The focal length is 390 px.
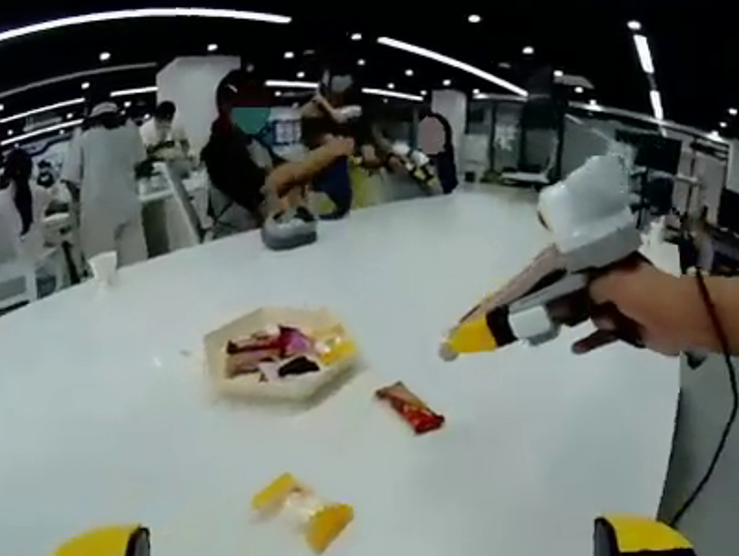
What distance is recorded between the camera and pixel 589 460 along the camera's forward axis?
12.85 inches

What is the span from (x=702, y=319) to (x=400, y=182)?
1632 millimetres

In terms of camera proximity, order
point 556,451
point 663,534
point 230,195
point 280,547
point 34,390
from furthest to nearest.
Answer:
point 230,195 → point 34,390 → point 556,451 → point 280,547 → point 663,534

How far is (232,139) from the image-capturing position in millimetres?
1329

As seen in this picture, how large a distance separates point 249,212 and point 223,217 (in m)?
0.10

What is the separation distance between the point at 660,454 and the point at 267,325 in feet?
1.83

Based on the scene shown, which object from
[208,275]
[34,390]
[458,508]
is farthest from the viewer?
[208,275]

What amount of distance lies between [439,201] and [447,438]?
4.918ft

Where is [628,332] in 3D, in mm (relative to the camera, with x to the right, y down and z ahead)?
(211, 36, 267)

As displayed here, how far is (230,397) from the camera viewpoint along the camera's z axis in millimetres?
429

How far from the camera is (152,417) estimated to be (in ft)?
1.26

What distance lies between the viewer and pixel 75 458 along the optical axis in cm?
30.7

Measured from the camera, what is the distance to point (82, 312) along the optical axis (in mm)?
661

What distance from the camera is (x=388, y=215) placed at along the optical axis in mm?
1377

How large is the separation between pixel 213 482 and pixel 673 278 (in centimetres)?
42.4

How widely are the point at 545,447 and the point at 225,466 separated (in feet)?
1.07

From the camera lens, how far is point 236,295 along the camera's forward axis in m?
0.71

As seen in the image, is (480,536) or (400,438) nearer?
(480,536)

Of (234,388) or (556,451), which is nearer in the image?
(556,451)

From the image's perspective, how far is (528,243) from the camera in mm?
1105

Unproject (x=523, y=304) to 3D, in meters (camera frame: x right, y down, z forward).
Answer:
(0.120, 0.018, 0.290)

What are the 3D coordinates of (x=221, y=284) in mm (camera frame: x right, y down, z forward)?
(-306, 7, 776)

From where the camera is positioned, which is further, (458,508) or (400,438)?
(400,438)
